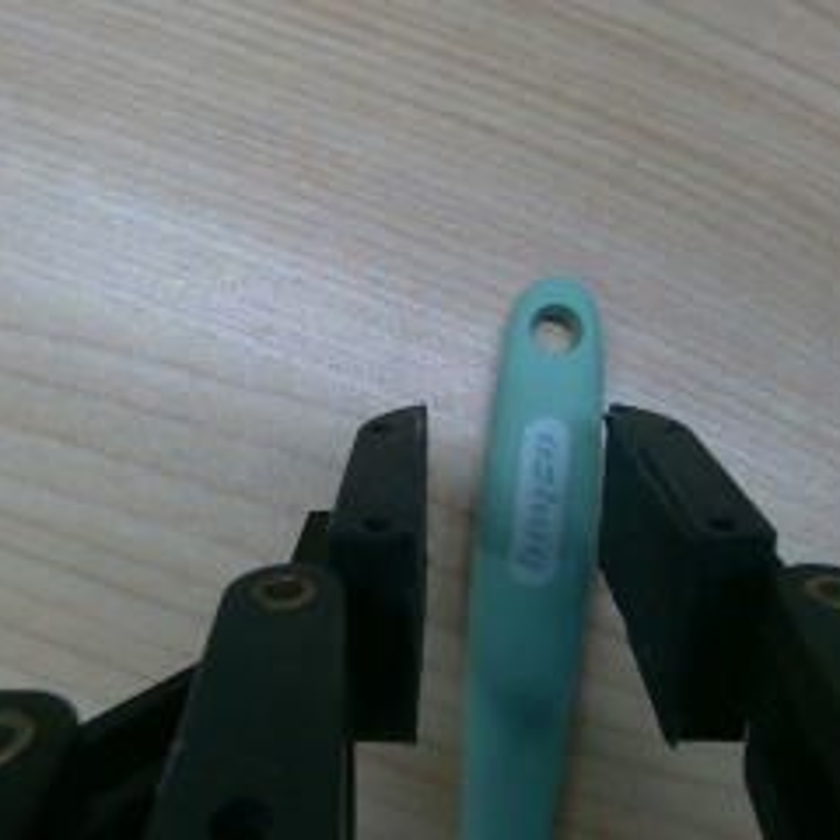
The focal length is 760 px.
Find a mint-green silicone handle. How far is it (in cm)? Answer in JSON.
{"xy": [540, 484], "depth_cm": 9.6}
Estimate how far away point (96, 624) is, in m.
0.118
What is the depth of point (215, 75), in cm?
12.8
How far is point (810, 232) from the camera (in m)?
0.123
